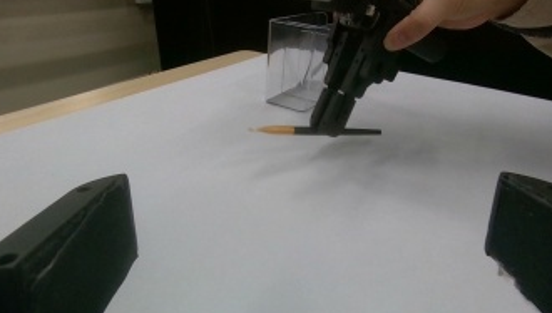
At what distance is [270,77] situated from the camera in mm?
448

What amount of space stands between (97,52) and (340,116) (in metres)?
1.583

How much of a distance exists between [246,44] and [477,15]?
1.212m

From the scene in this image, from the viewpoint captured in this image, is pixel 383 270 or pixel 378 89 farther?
pixel 378 89

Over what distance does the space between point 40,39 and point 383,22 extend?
1.502 metres

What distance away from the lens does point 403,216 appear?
0.906ft

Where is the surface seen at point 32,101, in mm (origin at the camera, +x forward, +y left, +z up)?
(1425, 962, 218)

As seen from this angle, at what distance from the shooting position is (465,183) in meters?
0.325

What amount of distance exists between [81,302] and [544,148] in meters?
0.477

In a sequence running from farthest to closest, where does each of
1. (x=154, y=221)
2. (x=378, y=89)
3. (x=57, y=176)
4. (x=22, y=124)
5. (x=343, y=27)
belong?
(x=378, y=89) → (x=22, y=124) → (x=343, y=27) → (x=57, y=176) → (x=154, y=221)

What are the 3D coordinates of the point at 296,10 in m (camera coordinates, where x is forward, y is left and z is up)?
(1.236, -0.070, 0.492)

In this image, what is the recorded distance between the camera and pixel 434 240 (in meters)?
0.255

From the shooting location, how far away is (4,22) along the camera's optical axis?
1.256m

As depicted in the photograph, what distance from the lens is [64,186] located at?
0.280 m

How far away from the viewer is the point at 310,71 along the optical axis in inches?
16.74

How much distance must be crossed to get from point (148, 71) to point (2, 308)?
1973 mm

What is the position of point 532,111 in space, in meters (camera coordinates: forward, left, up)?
(0.507, -0.359, 0.063)

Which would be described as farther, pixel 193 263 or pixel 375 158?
pixel 375 158

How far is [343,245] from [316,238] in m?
0.018

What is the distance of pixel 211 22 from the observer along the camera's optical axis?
1508 mm

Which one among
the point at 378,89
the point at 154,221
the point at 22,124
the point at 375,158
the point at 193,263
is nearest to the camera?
the point at 193,263

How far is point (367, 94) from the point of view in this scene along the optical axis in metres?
0.521

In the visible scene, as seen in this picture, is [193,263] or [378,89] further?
[378,89]
